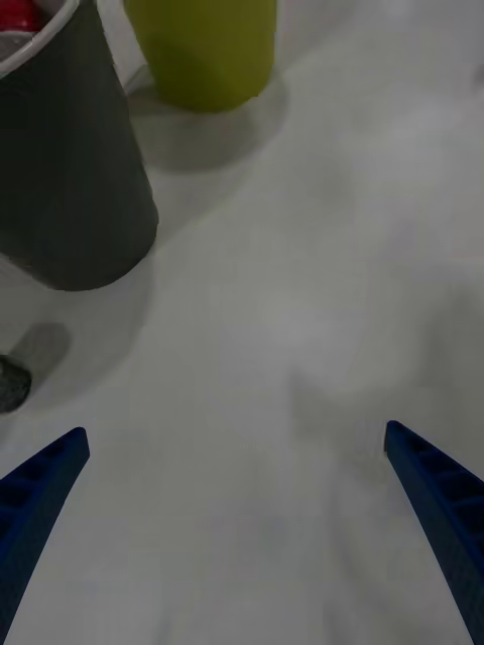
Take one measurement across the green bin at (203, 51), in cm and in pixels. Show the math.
True size ~ 15.4 cm
Opposite edges: (145, 56), (273, 56)
Size in pixels = 273 - 145 = 128 px
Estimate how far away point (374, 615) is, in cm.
28.1
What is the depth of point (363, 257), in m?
0.394
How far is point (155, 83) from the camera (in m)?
0.497
